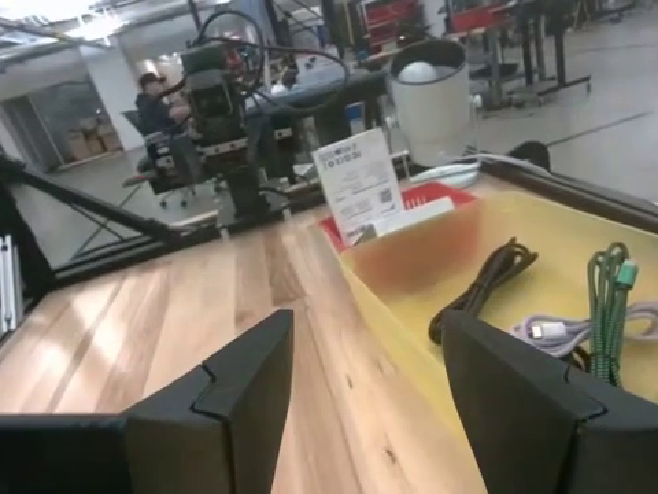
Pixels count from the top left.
### Is the spot at pixel (607, 404) out past 0.14m from the camera? Write 1 for yes and 0 for no.
0

### Depth-wise, which is further back, the spot at pixel (613, 268) or the spot at pixel (362, 257)?
The spot at pixel (362, 257).

### What is the Euclidean distance between the spot at pixel (643, 147) and the spot at pixel (362, 257)?
About 3.093m.

### Tell me the distance from the viewpoint to the spot at pixel (643, 147).
About 2.745m.

### Checking: how far is the spot at pixel (276, 353) from my camera right now?
About 0.082m.

### Tell me: the spot at pixel (335, 218) or the spot at pixel (431, 457), which is nearer the camera?
The spot at pixel (431, 457).

